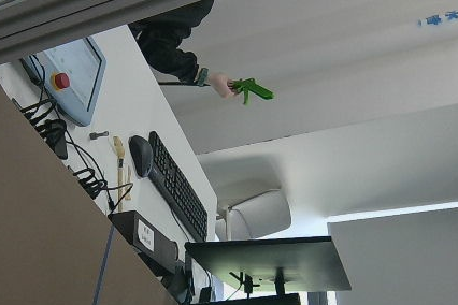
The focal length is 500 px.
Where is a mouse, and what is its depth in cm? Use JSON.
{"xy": [141, 149], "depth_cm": 124.9}
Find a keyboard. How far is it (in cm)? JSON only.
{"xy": [167, 176], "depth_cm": 141.2}
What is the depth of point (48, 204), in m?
0.728
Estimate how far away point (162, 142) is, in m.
1.458
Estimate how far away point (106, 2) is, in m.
0.517
